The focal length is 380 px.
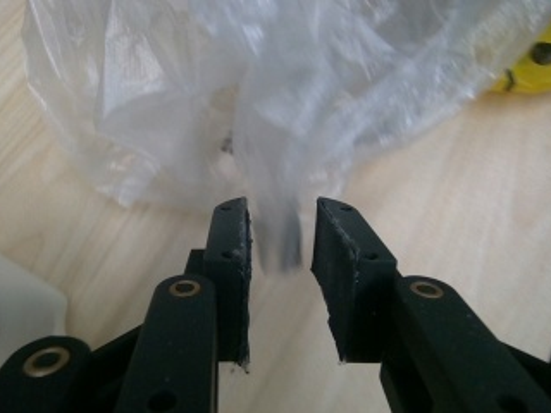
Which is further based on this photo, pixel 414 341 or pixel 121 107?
pixel 121 107

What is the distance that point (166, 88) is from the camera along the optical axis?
0.119 meters

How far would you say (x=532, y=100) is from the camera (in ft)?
0.558

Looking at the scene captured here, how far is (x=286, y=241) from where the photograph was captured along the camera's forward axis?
0.118m

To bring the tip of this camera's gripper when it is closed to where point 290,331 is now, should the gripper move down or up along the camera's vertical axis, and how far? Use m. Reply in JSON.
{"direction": "down", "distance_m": 0.039}

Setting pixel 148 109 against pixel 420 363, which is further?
pixel 148 109

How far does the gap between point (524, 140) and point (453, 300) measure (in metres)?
0.128

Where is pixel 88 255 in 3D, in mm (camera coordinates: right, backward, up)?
(-75, -144, -20)

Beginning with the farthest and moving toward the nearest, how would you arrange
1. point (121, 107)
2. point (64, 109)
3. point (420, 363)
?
point (64, 109) → point (121, 107) → point (420, 363)

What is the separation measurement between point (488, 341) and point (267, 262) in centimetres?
7.5

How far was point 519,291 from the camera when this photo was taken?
0.485 feet

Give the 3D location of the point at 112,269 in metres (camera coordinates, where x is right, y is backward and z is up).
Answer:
(-0.064, -0.143, -0.025)

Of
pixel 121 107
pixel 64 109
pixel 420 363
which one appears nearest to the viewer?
pixel 420 363

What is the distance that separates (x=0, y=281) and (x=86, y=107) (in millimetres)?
73

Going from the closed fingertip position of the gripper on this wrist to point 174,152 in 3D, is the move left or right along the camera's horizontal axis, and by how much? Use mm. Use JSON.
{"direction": "left", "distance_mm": 37}

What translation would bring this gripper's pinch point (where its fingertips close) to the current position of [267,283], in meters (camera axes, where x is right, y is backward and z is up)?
(-0.005, -0.030, -0.022)

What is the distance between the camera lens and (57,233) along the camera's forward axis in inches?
5.76

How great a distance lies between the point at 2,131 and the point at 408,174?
177mm

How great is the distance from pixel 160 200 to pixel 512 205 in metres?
0.142

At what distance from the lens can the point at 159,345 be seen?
0.179 ft

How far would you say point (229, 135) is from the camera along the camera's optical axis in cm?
14.7

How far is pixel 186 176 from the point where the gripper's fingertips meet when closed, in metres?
0.046

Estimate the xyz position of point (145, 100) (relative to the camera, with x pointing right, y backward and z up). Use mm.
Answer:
(-42, -117, 34)

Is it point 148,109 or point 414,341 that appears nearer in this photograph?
point 414,341

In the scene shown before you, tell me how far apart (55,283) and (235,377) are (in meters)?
0.079

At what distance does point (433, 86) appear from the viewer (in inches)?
5.62

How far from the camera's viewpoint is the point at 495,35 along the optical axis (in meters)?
0.140
